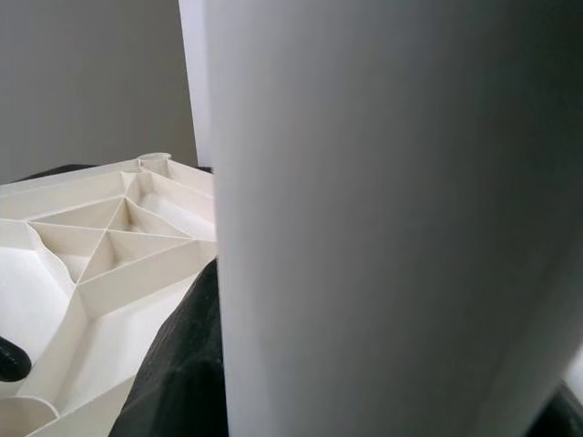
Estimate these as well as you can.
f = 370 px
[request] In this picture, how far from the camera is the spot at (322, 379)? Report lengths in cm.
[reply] 6.1 cm
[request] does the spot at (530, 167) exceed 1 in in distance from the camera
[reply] yes
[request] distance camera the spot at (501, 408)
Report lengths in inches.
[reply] 2.6 in
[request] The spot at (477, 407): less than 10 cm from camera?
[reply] yes
